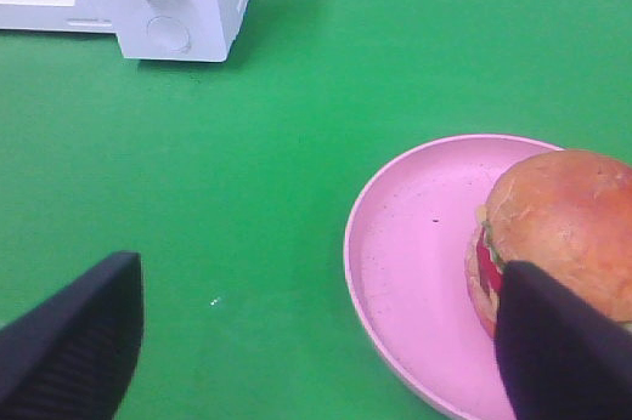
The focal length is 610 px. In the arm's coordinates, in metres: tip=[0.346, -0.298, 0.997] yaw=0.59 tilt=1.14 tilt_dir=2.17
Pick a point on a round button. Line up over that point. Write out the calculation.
Round button: pixel (168, 32)
Spot straight below the gripper: below the picture
Error right in the picture ≈ -0.126 m
Error up in the picture ≈ 0.356 m
Picture right, in the arm's axes = (cos(yaw), sin(yaw)) = (cos(0.59), sin(0.59)) = (0.831, 0.556)
Picture up, in the arm's axes = (-sin(yaw), cos(yaw)) = (-0.556, 0.831)
Move = error right * picture right + error up * picture up = -0.126 * (0.831, 0.556) + 0.356 * (-0.556, 0.831) = (-0.303, 0.226) m
New position = tip + move = (0.346, -0.298) + (-0.303, 0.226) = (0.043, -0.072) m
Length of the move = sqrt((-0.303)^2 + 0.226^2) = 0.378 m
Already lined up (within 0.02 m)? 0.378 >= 0.02, so no
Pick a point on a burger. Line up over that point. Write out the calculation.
Burger: pixel (575, 214)
Spot straight below the gripper: below the picture
Error right in the picture ≈ 0.124 m
Error up in the picture ≈ 0.121 m
Picture right, in the arm's axes = (cos(yaw), sin(yaw)) = (cos(0.59), sin(0.59)) = (0.831, 0.556)
Picture up, in the arm's axes = (-sin(yaw), cos(yaw)) = (-0.556, 0.831)
Move = error right * picture right + error up * picture up = 0.124 * (0.831, 0.556) + 0.121 * (-0.556, 0.831) = (0.036, 0.169) m
New position = tip + move = (0.346, -0.298) + (0.036, 0.169) = (0.382, -0.129) m
Length of the move = sqrt(0.036^2 + 0.169^2) = 0.173 m
Already lined up (within 0.02 m)? 0.173 >= 0.02, so no
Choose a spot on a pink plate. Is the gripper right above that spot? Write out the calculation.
Pink plate: pixel (411, 223)
Spot straight below the gripper: below the picture
Error right in the picture ≈ 0.059 m
Error up in the picture ≈ 0.188 m
Picture right, in the arm's axes = (cos(yaw), sin(yaw)) = (cos(0.59), sin(0.59)) = (0.831, 0.556)
Picture up, in the arm's axes = (-sin(yaw), cos(yaw)) = (-0.556, 0.831)
Move = error right * picture right + error up * picture up = 0.059 * (0.831, 0.556) + 0.188 * (-0.556, 0.831) = (-0.055, 0.189) m
New position = tip + move = (0.346, -0.298) + (-0.055, 0.189) = (0.291, -0.109) m
Length of the move = sqrt((-0.055)^2 + 0.189^2) = 0.197 m
Lined up (within 0.02 m)? 0.197 >= 0.02, so no
